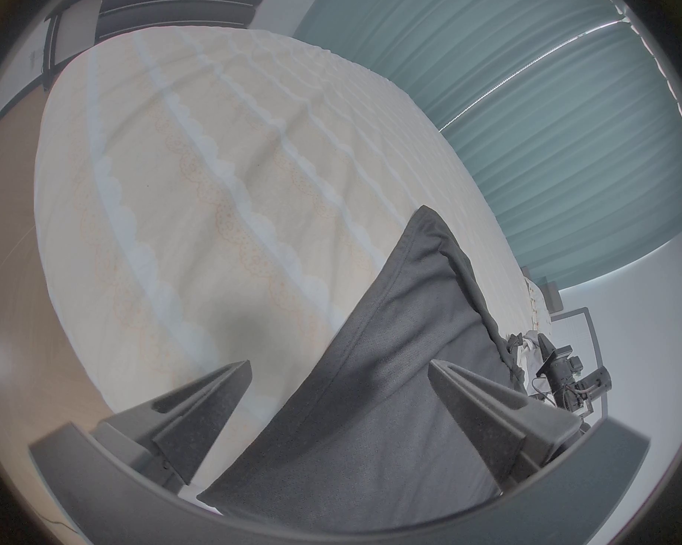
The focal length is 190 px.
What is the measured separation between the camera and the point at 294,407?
0.102 metres

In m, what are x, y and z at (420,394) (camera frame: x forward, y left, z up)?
(0.157, -0.076, -0.115)

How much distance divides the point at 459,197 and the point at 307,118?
47.1 cm

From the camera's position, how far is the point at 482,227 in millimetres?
555

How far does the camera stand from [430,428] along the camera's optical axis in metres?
0.153

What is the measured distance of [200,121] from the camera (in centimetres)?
11.5

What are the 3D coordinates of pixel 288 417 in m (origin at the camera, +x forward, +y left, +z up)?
(0.098, 0.031, -0.087)

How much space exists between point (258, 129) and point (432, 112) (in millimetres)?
1525

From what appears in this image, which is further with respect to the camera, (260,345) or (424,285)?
(424,285)

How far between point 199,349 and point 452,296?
0.907ft

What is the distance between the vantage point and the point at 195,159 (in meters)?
0.108

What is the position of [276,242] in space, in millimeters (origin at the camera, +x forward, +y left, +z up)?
(130, 45, 21)

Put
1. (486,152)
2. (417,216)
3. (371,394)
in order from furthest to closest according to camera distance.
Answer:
1. (486,152)
2. (417,216)
3. (371,394)

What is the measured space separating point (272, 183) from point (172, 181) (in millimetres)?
75

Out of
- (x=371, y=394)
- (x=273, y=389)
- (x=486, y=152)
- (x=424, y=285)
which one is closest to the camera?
(x=273, y=389)

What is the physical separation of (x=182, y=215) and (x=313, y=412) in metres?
0.148

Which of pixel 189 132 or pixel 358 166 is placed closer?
pixel 189 132

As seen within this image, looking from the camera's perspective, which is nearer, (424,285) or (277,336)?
(277,336)

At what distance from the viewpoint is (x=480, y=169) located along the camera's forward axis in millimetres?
1111

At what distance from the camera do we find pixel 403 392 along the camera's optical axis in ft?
0.481

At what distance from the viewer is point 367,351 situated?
0.463 feet

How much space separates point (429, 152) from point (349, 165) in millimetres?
429

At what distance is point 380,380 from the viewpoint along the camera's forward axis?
5.43 inches
